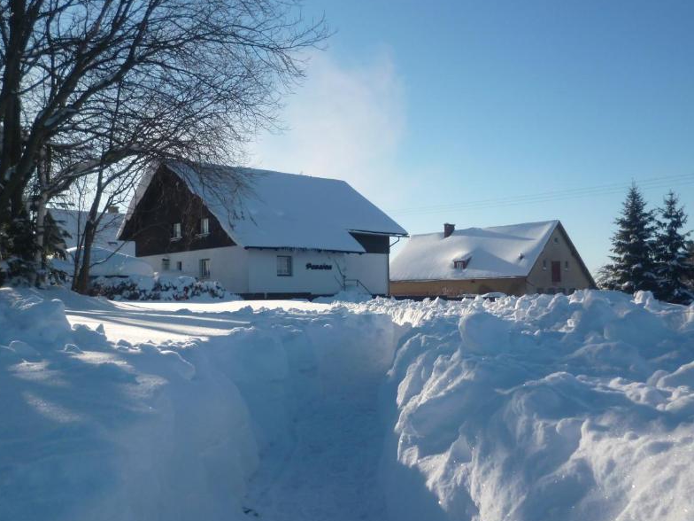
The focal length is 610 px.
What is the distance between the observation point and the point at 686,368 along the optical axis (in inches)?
151

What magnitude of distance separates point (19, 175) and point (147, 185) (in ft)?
25.1

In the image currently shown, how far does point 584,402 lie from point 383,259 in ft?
101

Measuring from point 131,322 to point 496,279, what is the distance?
33.0 m

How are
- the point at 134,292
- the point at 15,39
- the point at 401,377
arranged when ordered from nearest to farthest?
the point at 401,377
the point at 15,39
the point at 134,292

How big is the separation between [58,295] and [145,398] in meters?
8.40

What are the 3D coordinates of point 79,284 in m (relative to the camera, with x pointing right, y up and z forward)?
(-6.85, -0.63, 15.86)

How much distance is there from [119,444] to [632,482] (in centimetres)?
245

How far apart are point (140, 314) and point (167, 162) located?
363 cm

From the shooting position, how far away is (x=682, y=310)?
5.71 metres

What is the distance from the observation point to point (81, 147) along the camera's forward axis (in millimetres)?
12597

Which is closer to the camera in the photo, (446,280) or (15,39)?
(15,39)

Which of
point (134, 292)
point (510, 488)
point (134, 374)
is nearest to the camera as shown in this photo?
point (510, 488)

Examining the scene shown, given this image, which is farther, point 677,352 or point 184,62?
point 184,62

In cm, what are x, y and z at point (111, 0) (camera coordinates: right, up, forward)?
(-411, 455, 1092)

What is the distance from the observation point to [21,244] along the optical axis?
11799 millimetres

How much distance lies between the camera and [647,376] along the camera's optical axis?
421cm

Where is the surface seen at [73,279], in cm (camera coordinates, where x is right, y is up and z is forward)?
(-727, -52, 1645)

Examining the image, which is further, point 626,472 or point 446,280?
point 446,280

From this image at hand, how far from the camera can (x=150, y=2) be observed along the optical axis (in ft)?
36.8

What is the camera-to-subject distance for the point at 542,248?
128 feet

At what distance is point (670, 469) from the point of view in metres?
2.38

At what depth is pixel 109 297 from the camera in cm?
2212
